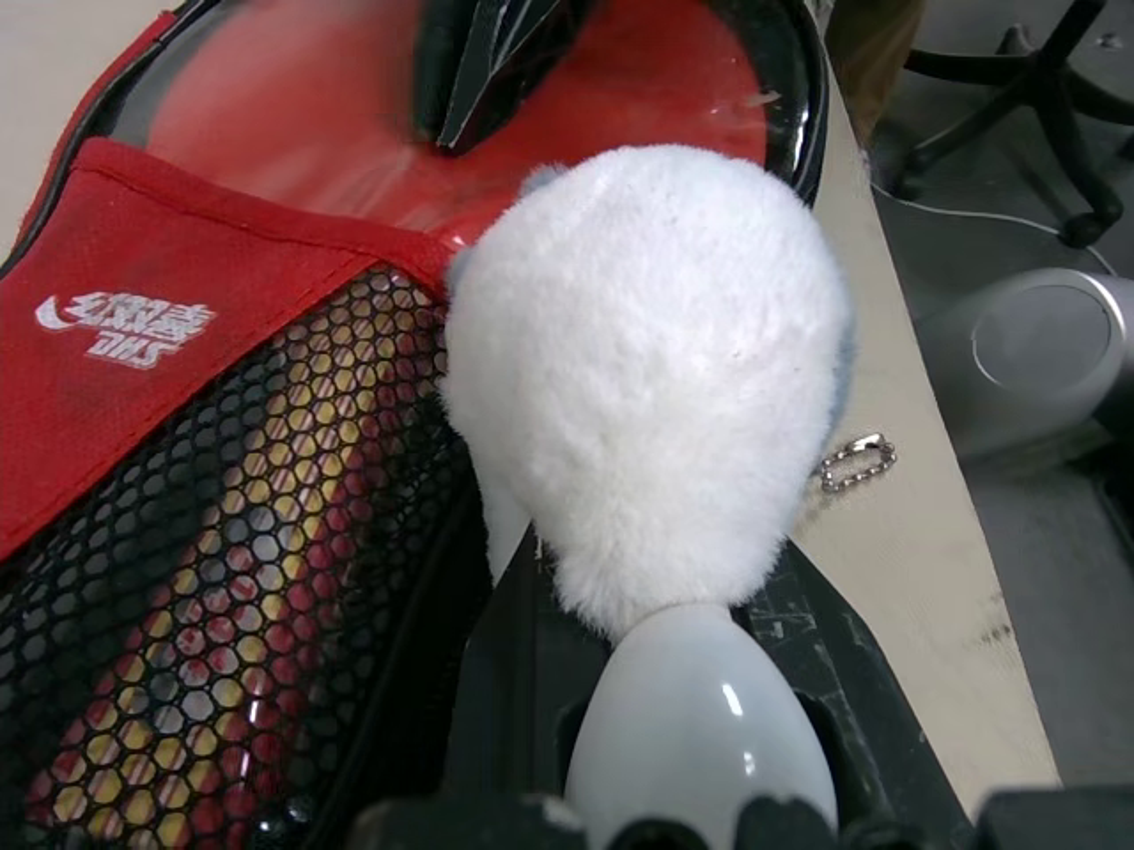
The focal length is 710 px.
- Would the fluffy white charm go between two walls 1.8 cm apart? Reply YES or NO.
- NO
- Which is nearer in depth, the fluffy white charm or the metal clip?
- That would be the fluffy white charm.
- Q: distance between the metal clip seen at (869, 443) and the fluffy white charm seen at (651, 319)? (Unit: cm)
- Best guess: 9.3 cm.
